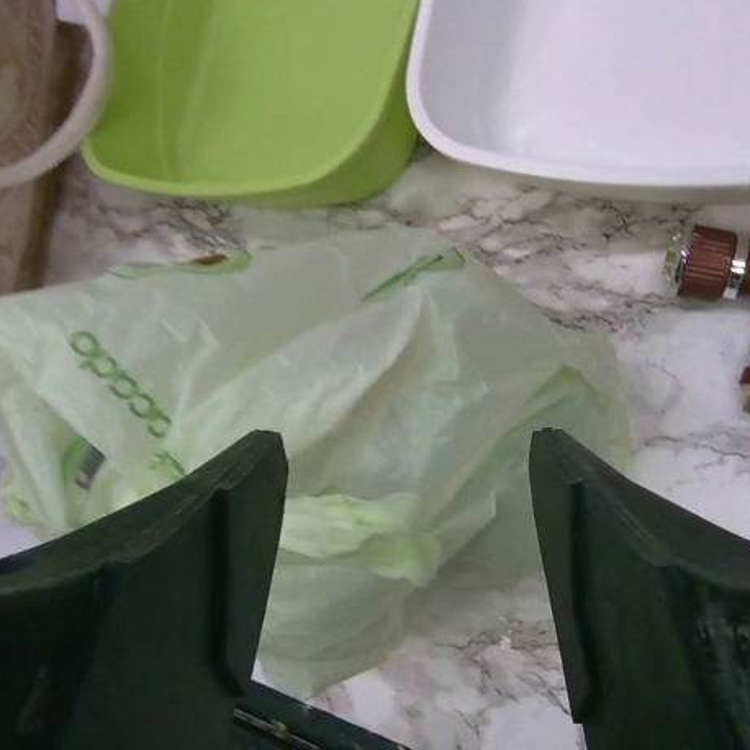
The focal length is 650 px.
Question: Taking the brown tap fitting as reference, does the twisted bag handle lie to the right or left of it in the picture?
Answer: Left.

Question: Does the brown tap fitting need to move down or up in the image so that it reaches the twisted bag handle?
Answer: Up.

Question: For the brown tap fitting to reach the twisted bag handle, which depth direction relative to the camera is needed: farther or closer?
Answer: Farther.

